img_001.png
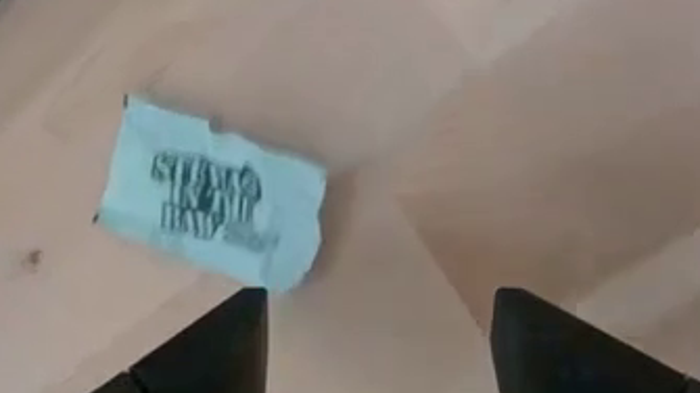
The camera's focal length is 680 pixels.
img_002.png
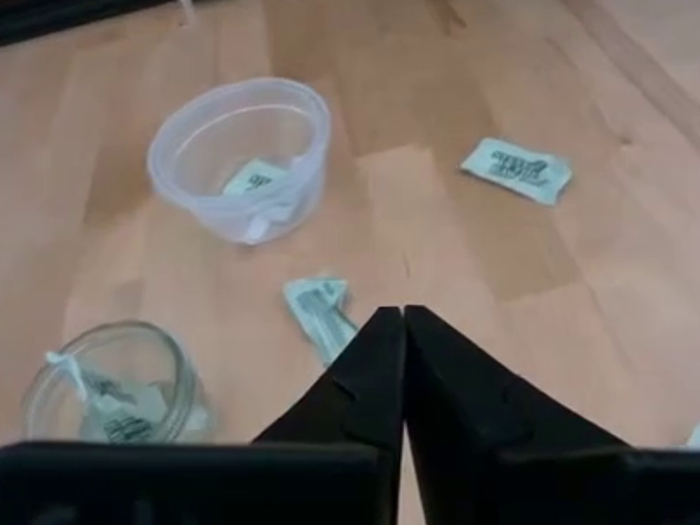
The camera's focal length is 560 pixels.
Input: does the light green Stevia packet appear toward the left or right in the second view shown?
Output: right
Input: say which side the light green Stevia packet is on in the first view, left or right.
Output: left
